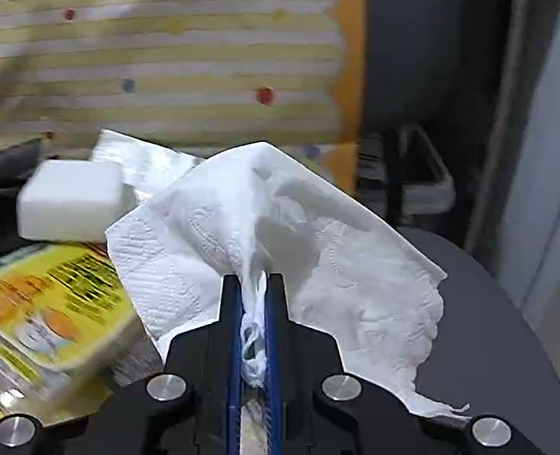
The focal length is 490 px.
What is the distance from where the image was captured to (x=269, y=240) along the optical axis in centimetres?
13.1

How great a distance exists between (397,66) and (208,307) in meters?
0.35

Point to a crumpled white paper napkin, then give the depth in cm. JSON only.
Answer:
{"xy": [293, 225], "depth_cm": 14.1}

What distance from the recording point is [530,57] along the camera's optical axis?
1.953 ft

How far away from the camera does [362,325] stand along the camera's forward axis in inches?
6.21

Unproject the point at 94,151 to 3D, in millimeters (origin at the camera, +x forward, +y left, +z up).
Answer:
(431, 175, 69)

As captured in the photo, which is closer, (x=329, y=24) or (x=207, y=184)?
(x=207, y=184)

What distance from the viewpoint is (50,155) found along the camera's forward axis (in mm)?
450

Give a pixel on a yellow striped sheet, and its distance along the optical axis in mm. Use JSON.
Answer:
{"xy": [103, 13], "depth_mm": 378}

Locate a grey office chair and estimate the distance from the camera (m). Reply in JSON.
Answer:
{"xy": [498, 328], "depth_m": 0.339}

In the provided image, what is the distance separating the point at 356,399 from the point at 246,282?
46 mm

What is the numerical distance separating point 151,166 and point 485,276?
31.0 centimetres

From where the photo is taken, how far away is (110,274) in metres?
0.29

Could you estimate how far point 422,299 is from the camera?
172 millimetres

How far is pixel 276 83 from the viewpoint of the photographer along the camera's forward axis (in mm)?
422

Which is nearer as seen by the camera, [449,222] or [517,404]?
[517,404]

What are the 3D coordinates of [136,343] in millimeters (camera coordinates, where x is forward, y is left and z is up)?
(271, 83, -69)

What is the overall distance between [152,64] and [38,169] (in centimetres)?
14.2

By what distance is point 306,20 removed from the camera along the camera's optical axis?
0.40 m

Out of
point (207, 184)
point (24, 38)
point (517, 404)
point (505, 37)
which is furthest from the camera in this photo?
point (505, 37)
